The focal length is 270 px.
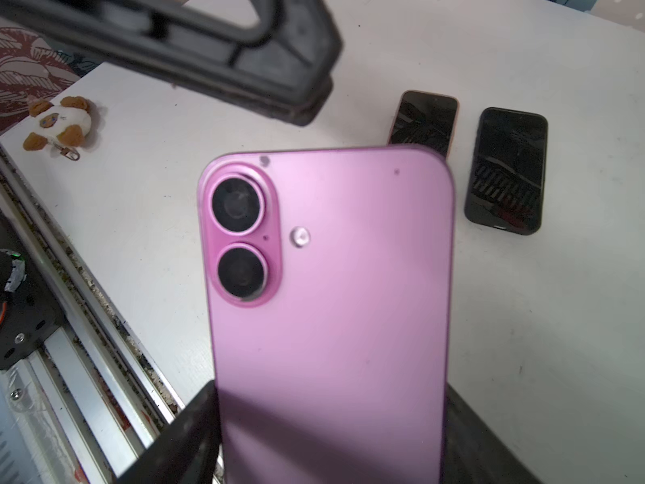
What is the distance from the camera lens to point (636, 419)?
0.713 ft

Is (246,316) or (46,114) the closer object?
(246,316)

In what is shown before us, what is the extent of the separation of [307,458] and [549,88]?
0.47m

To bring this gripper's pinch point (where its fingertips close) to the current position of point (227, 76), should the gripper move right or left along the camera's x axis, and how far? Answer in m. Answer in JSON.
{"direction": "left", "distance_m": 0.019}

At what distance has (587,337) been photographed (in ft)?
0.79

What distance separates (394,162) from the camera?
0.218 feet

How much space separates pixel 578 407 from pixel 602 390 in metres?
0.03

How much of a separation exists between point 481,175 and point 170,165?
39.3cm

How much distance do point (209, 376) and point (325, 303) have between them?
24.9cm

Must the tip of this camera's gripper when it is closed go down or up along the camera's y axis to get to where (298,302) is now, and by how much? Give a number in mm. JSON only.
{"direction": "up", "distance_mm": 34}

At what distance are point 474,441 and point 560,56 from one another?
501 millimetres

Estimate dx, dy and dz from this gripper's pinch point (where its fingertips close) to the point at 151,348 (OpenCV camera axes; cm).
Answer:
(-17.6, 5.3, 18.9)

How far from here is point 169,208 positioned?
13.59 inches

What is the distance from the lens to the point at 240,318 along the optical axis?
0.252 ft

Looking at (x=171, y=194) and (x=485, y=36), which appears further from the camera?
(x=485, y=36)

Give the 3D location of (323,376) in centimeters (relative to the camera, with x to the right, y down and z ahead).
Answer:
(0.0, 3.5, 7.6)

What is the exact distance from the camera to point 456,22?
40.8 cm

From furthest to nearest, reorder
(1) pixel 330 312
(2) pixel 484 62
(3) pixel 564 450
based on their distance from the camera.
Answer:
(2) pixel 484 62 > (3) pixel 564 450 > (1) pixel 330 312

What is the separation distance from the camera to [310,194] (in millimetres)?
69

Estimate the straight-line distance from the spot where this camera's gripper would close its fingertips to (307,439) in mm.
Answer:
16

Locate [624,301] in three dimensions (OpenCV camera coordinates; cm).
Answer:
(28.3, 5.3, 24.8)

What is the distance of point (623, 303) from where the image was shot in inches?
9.73

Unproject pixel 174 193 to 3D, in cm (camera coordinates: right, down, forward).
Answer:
(-19.0, -5.8, 35.3)

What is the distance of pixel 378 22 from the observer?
1.403 feet

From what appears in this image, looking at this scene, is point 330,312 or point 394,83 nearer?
point 330,312

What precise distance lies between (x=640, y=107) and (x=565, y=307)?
27.2 cm

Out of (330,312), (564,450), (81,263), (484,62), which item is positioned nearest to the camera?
(330,312)
